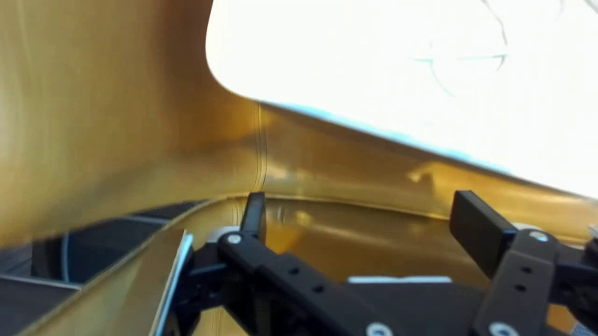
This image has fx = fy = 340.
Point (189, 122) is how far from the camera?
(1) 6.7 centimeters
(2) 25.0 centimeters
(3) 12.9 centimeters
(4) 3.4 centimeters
2
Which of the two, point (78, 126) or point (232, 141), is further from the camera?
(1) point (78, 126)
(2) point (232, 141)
2
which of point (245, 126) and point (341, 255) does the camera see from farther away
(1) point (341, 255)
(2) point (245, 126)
1
